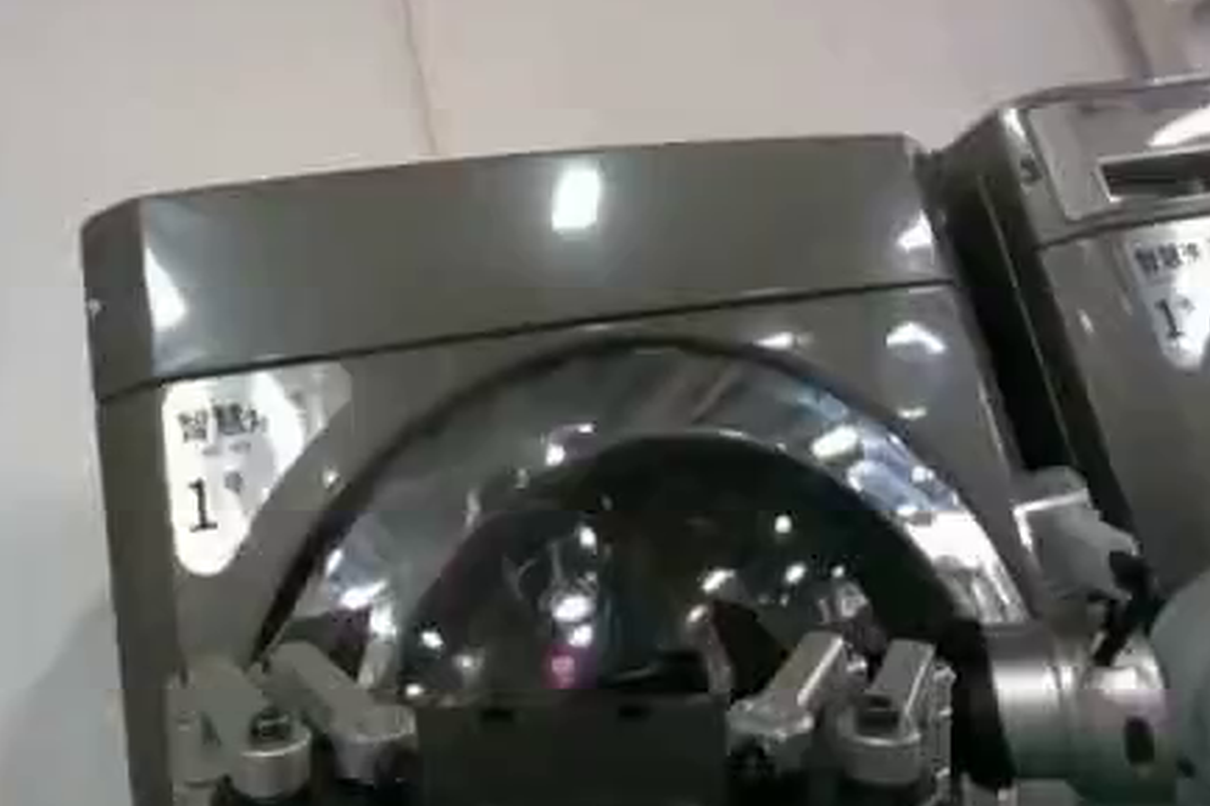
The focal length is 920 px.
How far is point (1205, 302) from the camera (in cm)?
73.7
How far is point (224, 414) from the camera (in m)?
0.569
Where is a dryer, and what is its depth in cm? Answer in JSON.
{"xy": [547, 414], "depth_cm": 59.6}
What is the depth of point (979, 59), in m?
1.771
